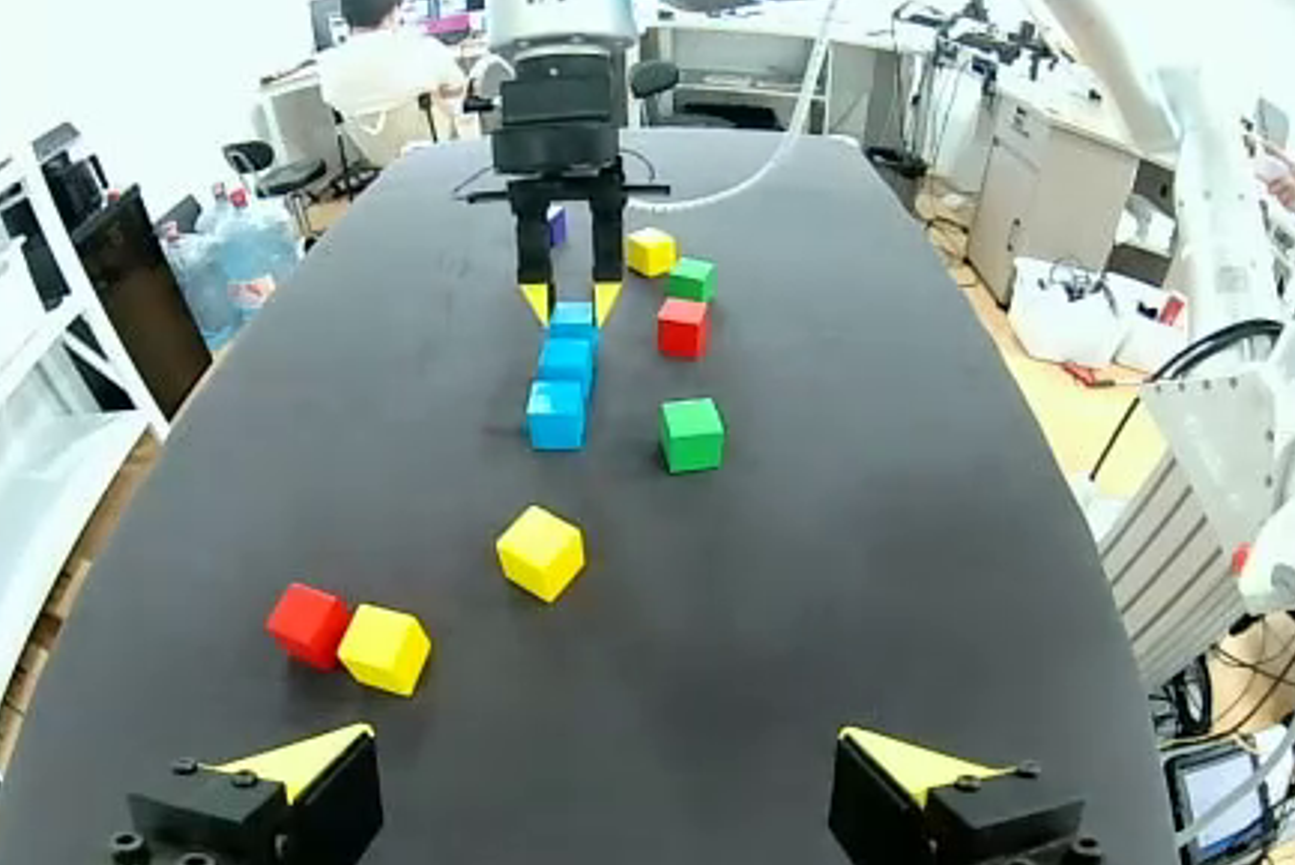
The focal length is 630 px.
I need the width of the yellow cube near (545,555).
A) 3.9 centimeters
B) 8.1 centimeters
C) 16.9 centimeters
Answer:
A
